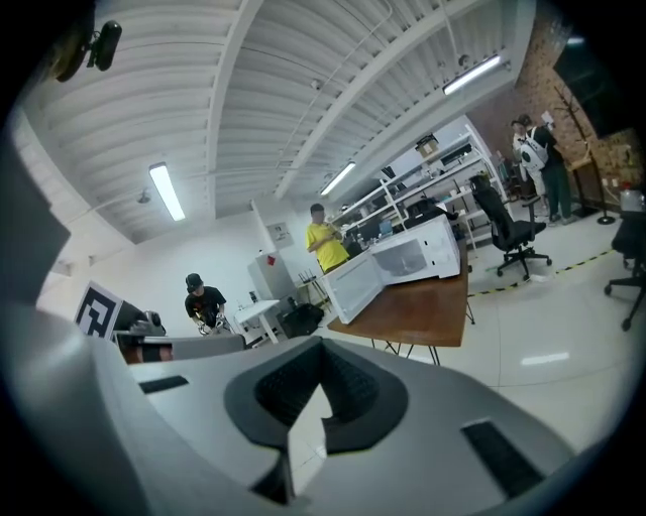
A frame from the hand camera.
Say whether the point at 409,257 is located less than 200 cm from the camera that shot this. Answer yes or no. Yes.
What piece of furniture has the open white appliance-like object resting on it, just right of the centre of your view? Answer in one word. Table
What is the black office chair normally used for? It is normally used for sitting on, usually at a desk.
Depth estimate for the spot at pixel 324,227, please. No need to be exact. 211 cm.
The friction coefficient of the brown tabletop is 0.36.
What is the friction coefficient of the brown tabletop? The brown tabletop has a friction coefficient of 0.36.
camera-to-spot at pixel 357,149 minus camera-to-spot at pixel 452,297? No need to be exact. 262 cm.
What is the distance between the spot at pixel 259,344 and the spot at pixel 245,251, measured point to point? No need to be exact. 187 cm.
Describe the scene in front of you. You are looking into a bright indoor workspace with white walls, a ribbed white ceiling with light fixtures, and a shiny pale floor. A white object with an open door rests on a brown table, with a person in a yellow shirt standing behind it and another in a dark shirt and cap to the left. Shelves, black office chairs and more people are visible towards the right.
